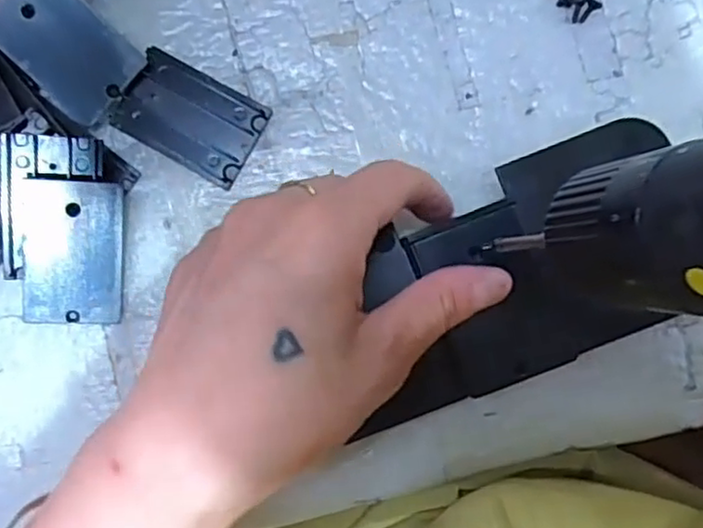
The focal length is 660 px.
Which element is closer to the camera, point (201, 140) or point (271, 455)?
point (271, 455)

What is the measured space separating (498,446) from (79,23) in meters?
0.23

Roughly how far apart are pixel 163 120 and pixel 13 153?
0.189ft

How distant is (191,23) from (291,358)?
15.6 centimetres

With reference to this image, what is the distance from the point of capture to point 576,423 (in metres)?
0.26

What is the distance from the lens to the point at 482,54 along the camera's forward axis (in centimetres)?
26.5

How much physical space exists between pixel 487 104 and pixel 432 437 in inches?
5.11

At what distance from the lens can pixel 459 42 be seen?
0.27 metres

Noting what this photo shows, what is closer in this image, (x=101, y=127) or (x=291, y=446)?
(x=291, y=446)

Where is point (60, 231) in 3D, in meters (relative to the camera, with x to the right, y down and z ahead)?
(-0.110, -0.012, 0.239)

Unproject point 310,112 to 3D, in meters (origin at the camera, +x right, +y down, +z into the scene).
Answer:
(-0.017, -0.059, 0.261)

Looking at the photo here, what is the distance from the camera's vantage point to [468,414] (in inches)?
10.08

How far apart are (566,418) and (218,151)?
6.56 inches

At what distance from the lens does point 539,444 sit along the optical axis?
0.848 feet

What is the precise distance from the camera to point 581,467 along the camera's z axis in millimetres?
307

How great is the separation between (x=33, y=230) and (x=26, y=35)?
7.4cm

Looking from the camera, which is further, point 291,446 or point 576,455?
point 576,455

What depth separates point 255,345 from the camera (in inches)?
6.72

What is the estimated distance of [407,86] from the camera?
0.864 ft

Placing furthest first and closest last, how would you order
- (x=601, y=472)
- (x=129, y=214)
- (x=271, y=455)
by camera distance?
(x=601, y=472), (x=129, y=214), (x=271, y=455)

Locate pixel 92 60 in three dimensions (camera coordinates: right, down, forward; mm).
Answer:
(-101, -78, 247)

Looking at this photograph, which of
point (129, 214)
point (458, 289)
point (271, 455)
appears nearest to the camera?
point (271, 455)

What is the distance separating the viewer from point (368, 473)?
10.10 inches
